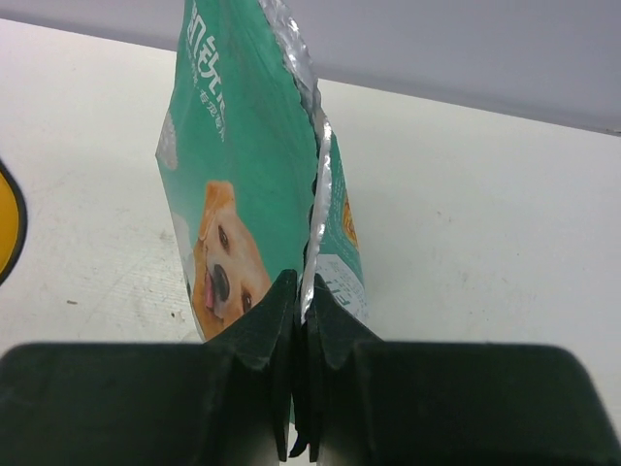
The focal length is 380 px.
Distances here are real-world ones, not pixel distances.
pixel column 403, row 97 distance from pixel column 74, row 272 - 0.49 m
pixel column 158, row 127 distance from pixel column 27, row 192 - 0.18 m
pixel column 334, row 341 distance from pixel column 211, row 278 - 0.17 m
